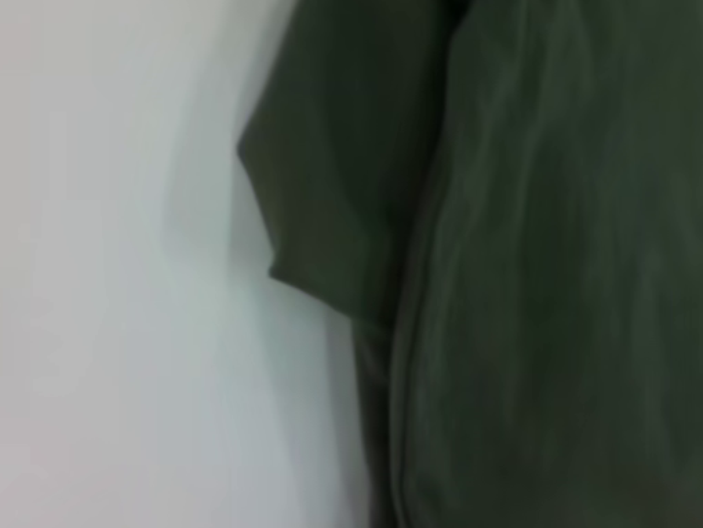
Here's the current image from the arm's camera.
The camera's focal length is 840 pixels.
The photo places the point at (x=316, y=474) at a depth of 18.8 centimeters.
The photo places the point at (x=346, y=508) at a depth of 19.1 centimeters.
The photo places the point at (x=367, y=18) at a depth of 19.7 centimeters.
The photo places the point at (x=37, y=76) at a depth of 16.8 centimeters.
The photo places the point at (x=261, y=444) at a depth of 18.2 centimeters.
